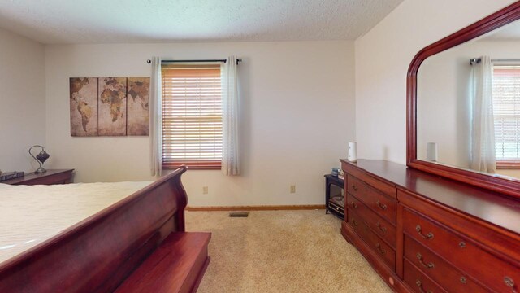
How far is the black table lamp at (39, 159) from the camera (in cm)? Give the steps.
Edge pixels: (38, 144), (38, 173)
Real span: about 38.8 cm
Apparent span = 173 - 144 = 29 px
Focal length: about 200 px
Depth = focal length * real span / apparent span = 200 * 38.8 / 29 = 267.6 cm
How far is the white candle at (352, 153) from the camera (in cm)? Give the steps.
Edge pixels: (352, 141), (352, 162)
Real span: about 24.1 cm
Apparent span = 162 - 141 = 21 px
Depth = focal length * real span / apparent span = 200 * 24.1 / 21 = 229.5 cm
